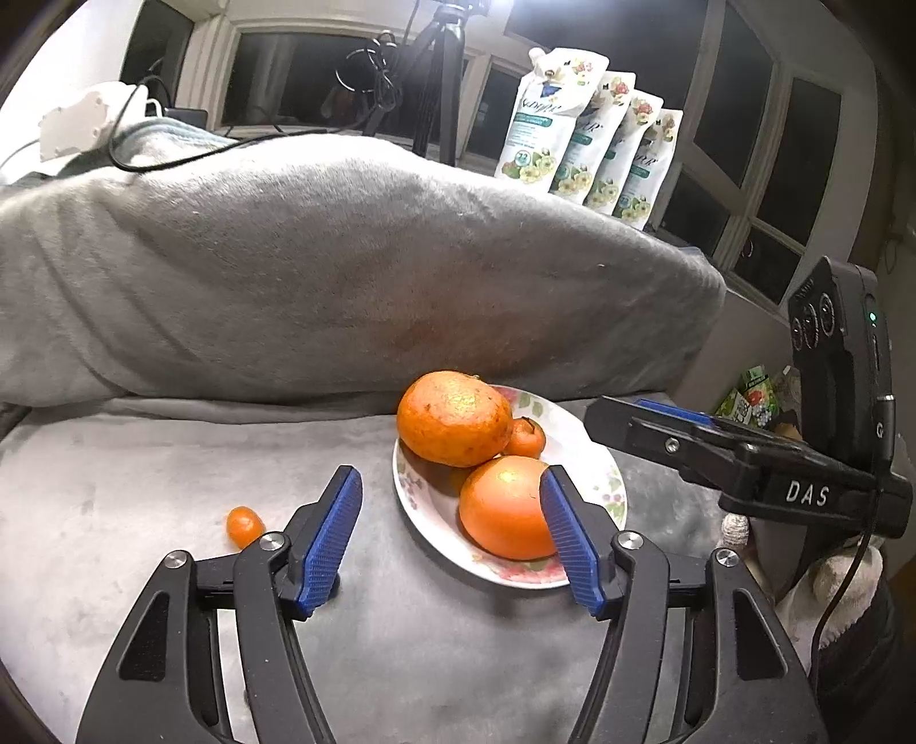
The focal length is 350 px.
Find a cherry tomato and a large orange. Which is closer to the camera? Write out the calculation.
Cherry tomato: pixel (243, 525), depth ≈ 16.7 cm
Large orange: pixel (453, 419), depth ≈ 19.5 cm
Compare the depths: 16.7 < 19.5
Closer: cherry tomato
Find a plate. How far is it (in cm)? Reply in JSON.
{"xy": [427, 486], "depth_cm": 23.2}
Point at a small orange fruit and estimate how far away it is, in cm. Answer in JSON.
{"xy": [529, 440], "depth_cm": 26.7}
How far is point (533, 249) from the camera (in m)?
0.239
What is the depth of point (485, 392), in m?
0.209
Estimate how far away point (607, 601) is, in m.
0.060
